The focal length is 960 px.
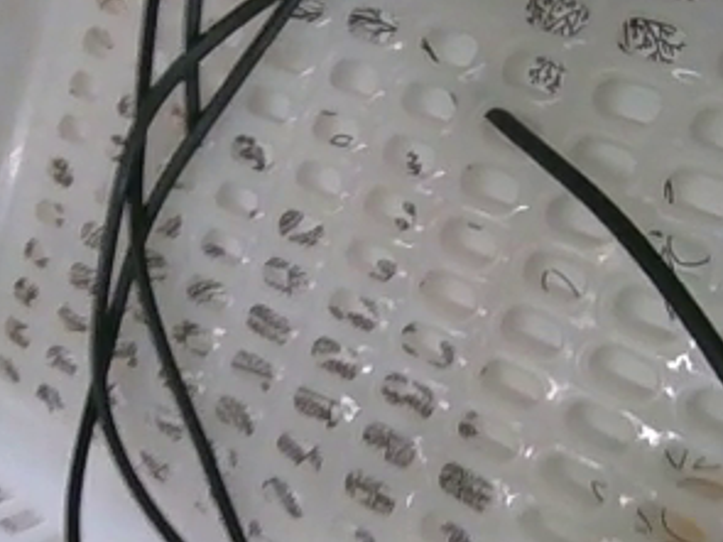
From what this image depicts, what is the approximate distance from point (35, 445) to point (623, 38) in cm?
14.6

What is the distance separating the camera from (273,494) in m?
0.179

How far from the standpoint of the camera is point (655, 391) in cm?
14.6

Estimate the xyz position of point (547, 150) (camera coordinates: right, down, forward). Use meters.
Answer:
(0.029, -0.019, 0.154)

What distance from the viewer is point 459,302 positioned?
16.3 cm

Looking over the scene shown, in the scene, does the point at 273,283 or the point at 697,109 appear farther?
the point at 273,283

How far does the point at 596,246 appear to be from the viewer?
0.152 meters

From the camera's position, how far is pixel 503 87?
0.160m

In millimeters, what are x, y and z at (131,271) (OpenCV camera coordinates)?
(-47, 0, 195)

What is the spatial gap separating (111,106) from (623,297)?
0.113 meters

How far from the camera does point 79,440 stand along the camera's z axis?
7.87 inches

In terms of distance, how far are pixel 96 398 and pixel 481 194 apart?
3.66 inches

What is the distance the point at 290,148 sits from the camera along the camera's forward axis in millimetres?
181

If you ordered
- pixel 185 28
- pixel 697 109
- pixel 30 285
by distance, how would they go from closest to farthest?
1. pixel 697 109
2. pixel 185 28
3. pixel 30 285

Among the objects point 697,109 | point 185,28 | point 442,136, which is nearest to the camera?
point 697,109

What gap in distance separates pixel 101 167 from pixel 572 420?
11.2 centimetres

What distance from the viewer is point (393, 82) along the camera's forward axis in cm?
17.1

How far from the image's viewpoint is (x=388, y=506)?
6.59 inches

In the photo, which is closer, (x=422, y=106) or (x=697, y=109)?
(x=697, y=109)

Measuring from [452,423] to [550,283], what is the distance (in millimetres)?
29

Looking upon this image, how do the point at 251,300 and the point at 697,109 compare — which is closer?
the point at 697,109

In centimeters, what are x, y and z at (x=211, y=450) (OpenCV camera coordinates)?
(-3.0, 3.5, 18.6)
